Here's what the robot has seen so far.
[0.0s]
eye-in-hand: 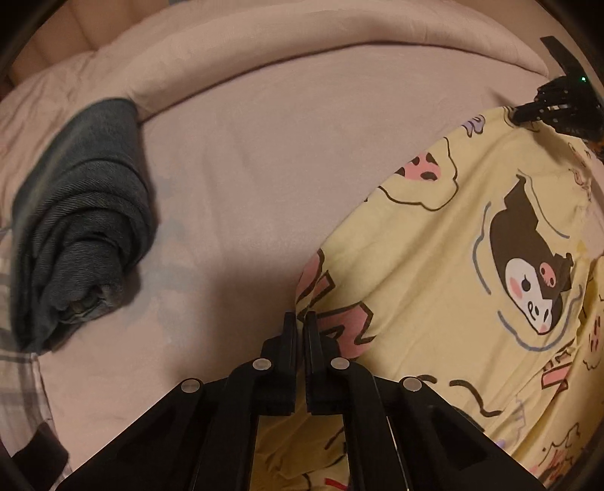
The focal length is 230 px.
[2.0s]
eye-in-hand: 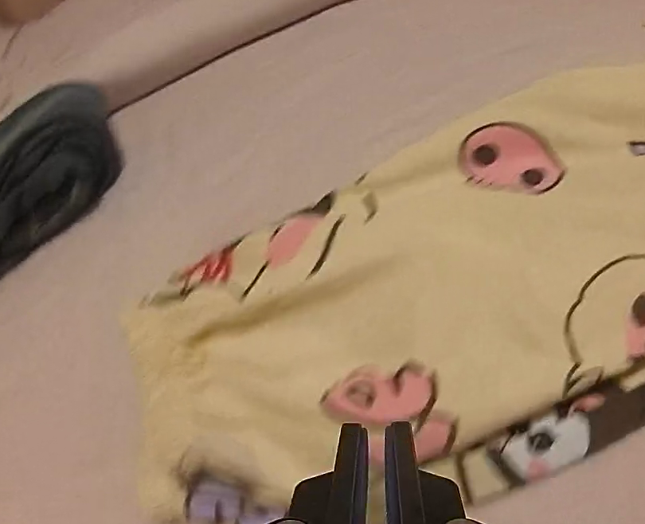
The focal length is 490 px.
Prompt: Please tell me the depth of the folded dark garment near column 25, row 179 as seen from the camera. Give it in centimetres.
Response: The folded dark garment near column 25, row 179 appears at a camera distance of 37 cm.

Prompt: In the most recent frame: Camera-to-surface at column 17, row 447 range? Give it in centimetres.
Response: Along the camera's viewing axis, the surface at column 17, row 447 is 24 cm out.

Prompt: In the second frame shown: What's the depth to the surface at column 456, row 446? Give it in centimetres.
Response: Measured from the camera, the surface at column 456, row 446 is 16 cm away.

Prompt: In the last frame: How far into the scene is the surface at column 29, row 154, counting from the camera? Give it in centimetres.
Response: The range from the camera to the surface at column 29, row 154 is 37 cm.

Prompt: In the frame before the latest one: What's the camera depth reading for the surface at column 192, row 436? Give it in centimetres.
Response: The distance between the camera and the surface at column 192, row 436 comes out to 5 cm.

